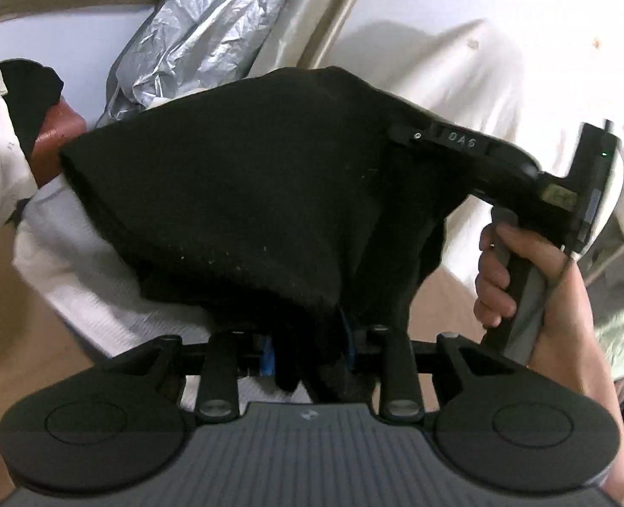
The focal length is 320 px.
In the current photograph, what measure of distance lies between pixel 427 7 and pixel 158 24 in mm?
783

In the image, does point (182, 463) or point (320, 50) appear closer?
point (182, 463)

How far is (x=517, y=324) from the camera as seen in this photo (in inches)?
6.81

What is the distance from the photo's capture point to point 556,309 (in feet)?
0.529

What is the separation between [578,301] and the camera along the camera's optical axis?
0.151m

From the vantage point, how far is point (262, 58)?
2.627 ft

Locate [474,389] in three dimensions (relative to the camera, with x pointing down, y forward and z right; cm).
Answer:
(3.3, 6.6, 4.0)

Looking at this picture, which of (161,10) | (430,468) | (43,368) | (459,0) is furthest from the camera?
(459,0)

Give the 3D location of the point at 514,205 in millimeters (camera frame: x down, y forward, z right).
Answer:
(-31, 176, 131)

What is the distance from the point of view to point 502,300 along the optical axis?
181 mm

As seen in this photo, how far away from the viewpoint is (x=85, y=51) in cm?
48.9

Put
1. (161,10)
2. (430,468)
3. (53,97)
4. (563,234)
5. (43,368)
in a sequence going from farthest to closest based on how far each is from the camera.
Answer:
(161,10)
(53,97)
(43,368)
(563,234)
(430,468)

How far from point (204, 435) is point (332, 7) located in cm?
108.7

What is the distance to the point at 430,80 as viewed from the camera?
66.2cm

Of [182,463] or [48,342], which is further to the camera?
[48,342]

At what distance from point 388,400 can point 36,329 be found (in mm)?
339

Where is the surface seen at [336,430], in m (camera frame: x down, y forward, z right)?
(0.036, 0.058, 0.005)

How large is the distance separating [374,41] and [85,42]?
832mm

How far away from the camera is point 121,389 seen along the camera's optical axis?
0.206 feet

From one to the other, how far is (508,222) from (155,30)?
2.636 ft

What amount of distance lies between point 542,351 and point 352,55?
100.4 centimetres

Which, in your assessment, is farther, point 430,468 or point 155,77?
point 155,77

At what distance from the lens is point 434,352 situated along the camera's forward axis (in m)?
0.092
